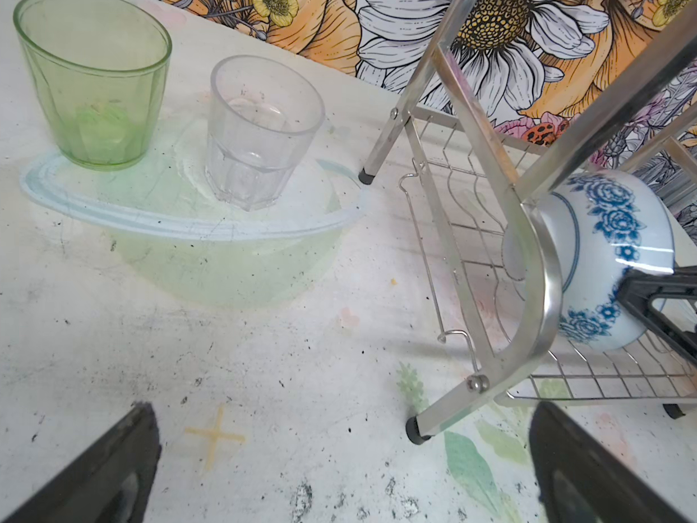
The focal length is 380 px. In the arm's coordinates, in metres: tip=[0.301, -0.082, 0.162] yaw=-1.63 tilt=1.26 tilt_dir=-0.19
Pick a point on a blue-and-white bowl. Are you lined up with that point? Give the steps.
Blue-and-white bowl: at (604, 215)
Going straight down, the gripper lands at: (227, 522)
Offset right in the picture ~ 0.167 m
Offset up in the picture ~ 0.126 m
Picture right, in the arm's axes = (cos(yaw), sin(yaw)) = (cos(-1.63), sin(-1.63)) = (-0.059, -0.998)
Picture up, in the arm's axes = (-sin(yaw), cos(yaw)) = (0.998, -0.059)
Move = offset right * picture right + offset up * picture up = 0.167 * (-0.059, -0.998) + 0.126 * (0.998, -0.059) = (0.116, -0.174) m
Target = tip + move = (0.301, -0.082) + (0.116, -0.174) = (0.417, -0.256) m
Length of the move = sqrt(0.116**2 + (-0.174)**2) = 0.209 m
Lined up (within 0.02 m)? 0.209 >= 0.02, so no
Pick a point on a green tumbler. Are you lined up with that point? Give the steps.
Green tumbler: at (96, 45)
Going straight down, the gripper lands at: (227, 522)
Offset right in the picture ~ -0.158 m
Offset up in the picture ~ 0.242 m
Picture right, in the arm's axes = (cos(yaw), sin(yaw)) = (cos(-1.63), sin(-1.63)) = (-0.059, -0.998)
Picture up, in the arm's axes = (-sin(yaw), cos(yaw)) = (0.998, -0.059)
Move = offset right * picture right + offset up * picture up = -0.158 * (-0.059, -0.998) + 0.242 * (0.998, -0.059) = (0.251, 0.143) m
Target = tip + move = (0.301, -0.082) + (0.251, 0.143) = (0.552, 0.061) m
Length of the move = sqrt(0.251**2 + 0.143**2) = 0.289 m
Lined up (within 0.02 m)? 0.289 >= 0.02, so no
